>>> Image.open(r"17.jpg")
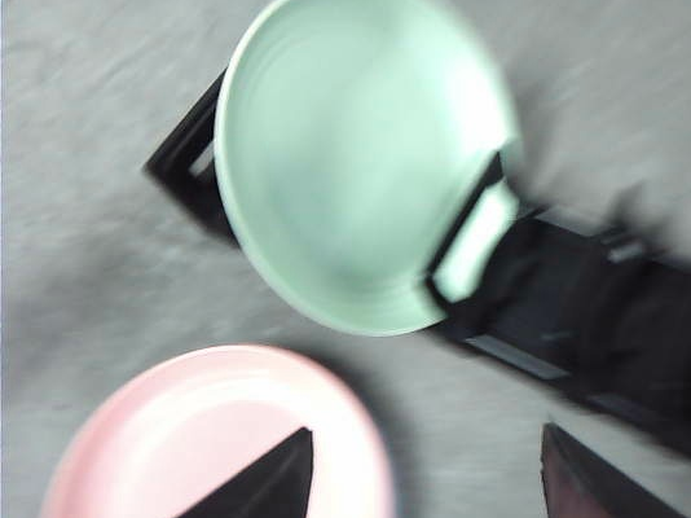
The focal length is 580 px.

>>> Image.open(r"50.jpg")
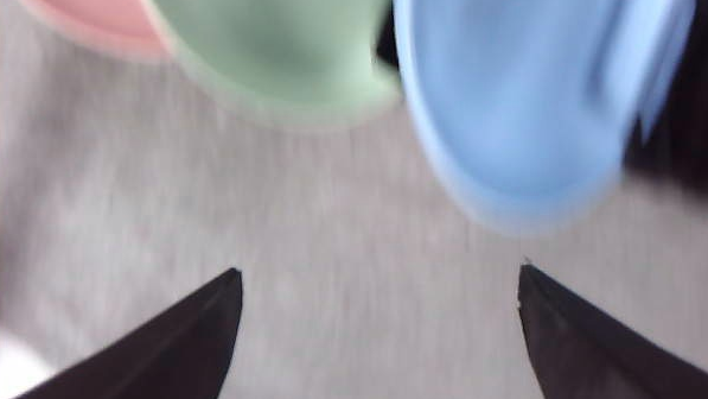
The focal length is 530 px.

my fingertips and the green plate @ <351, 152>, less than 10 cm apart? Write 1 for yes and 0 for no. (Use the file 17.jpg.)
0

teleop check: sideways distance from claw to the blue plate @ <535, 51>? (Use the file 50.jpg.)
My estimate is 7.1 cm right.

